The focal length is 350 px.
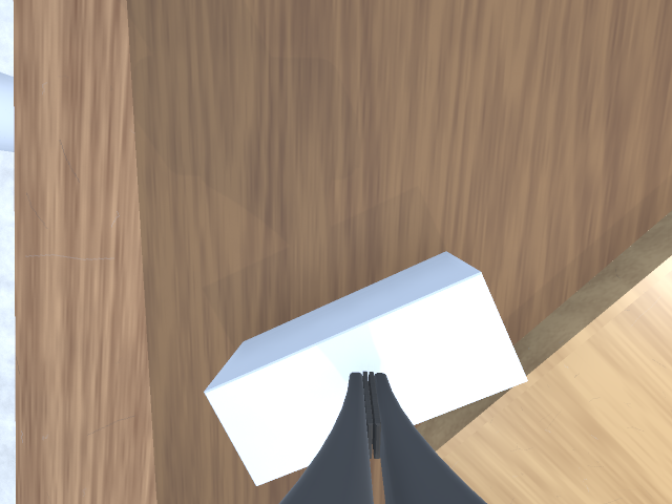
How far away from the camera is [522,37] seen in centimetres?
18.6

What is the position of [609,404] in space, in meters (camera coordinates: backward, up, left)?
(-0.211, -0.092, -0.165)

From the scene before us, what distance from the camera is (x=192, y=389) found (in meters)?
0.229

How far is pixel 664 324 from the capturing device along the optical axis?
0.662 feet

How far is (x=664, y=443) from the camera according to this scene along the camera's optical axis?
0.697 ft

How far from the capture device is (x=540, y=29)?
185 millimetres

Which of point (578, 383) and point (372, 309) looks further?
point (578, 383)

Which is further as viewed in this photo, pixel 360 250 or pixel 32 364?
pixel 32 364

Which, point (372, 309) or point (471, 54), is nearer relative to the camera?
point (372, 309)

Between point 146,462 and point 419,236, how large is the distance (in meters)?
0.238

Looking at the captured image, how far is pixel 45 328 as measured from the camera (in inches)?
9.00

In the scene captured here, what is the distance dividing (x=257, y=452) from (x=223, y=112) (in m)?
0.180

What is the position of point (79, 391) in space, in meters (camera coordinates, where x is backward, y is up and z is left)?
(-0.234, -0.093, 0.172)

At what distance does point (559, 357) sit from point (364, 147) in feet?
0.502

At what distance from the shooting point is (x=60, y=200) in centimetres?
21.5

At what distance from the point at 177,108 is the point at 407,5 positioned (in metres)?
0.139

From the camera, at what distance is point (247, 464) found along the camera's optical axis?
0.549 feet

